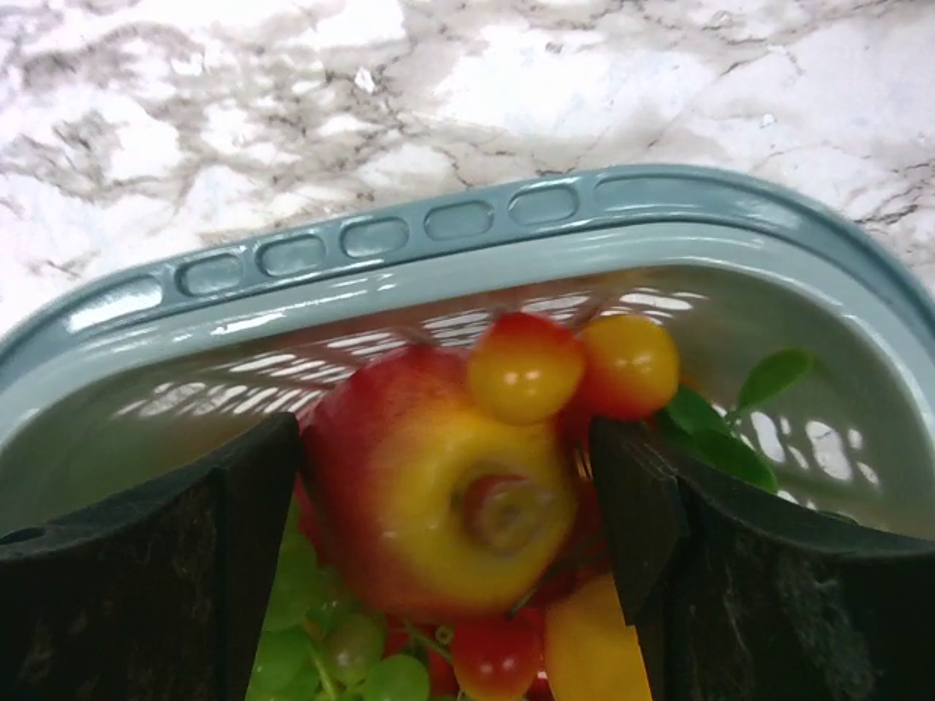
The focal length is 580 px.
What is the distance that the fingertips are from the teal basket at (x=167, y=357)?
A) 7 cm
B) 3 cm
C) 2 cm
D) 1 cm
A)
